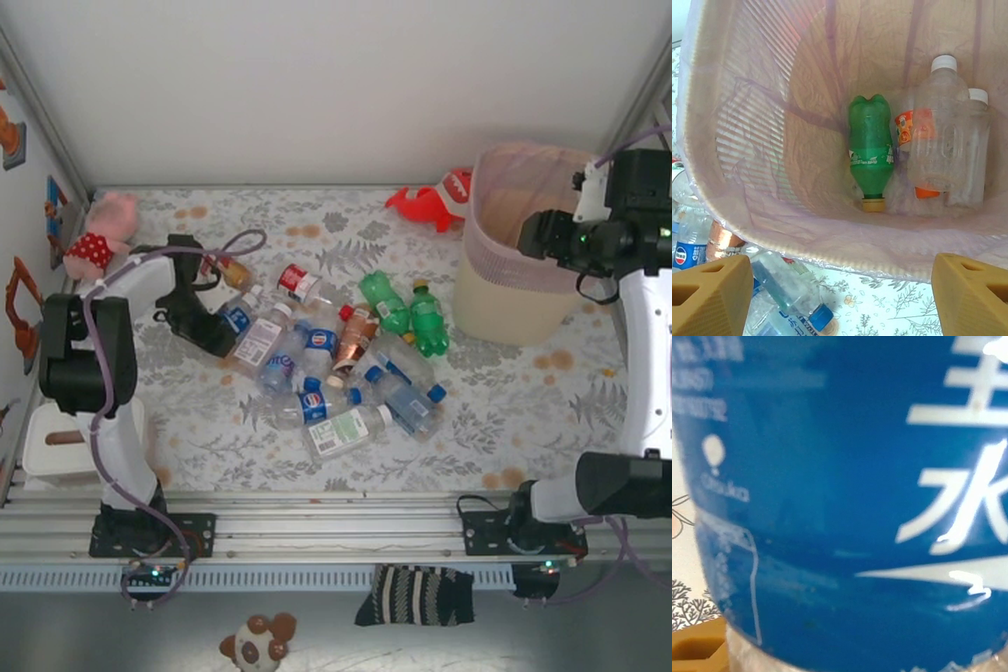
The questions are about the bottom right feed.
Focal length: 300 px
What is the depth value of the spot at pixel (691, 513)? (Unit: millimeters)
Close to 91 mm.
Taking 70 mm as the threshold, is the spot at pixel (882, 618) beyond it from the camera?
No
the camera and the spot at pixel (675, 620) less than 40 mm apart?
No
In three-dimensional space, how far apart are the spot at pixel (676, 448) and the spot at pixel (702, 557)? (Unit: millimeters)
Best guess: 32 mm.
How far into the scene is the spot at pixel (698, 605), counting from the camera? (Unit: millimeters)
It's roughly 103 mm from the lens.
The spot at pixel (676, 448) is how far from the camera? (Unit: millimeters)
The depth is 83 mm.
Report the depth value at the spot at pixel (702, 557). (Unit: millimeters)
It's 91 mm away.
